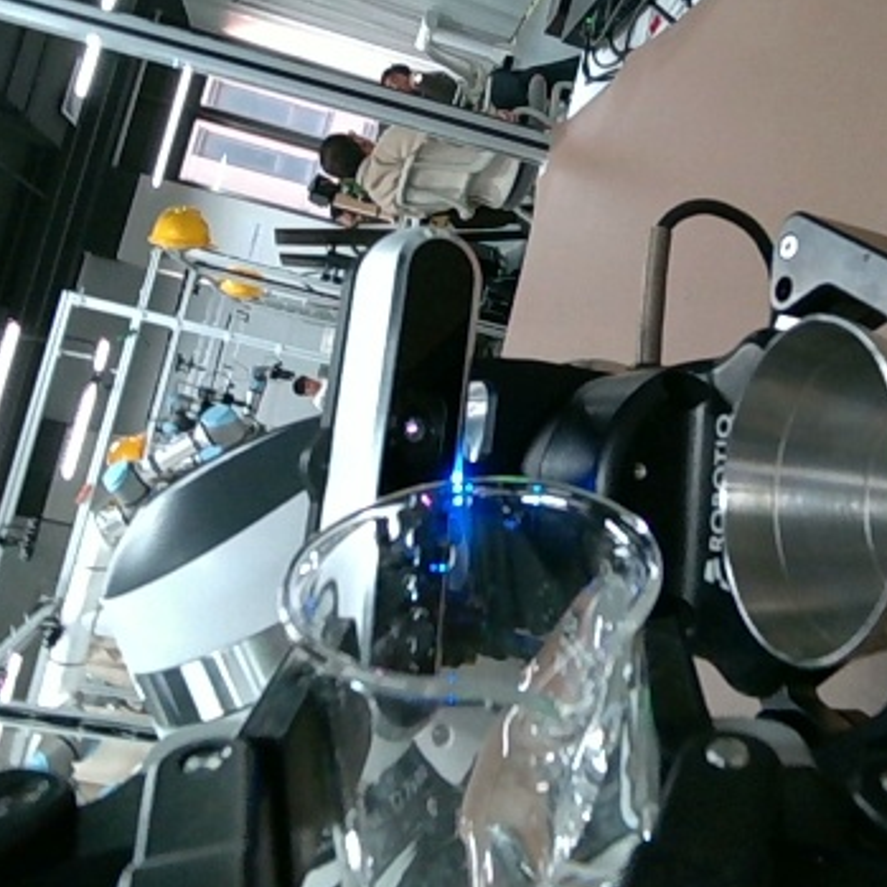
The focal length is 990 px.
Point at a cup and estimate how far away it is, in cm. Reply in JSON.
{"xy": [466, 616], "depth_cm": 16.7}
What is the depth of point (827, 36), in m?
0.609
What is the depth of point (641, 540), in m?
0.152
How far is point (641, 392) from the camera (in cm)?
25.3
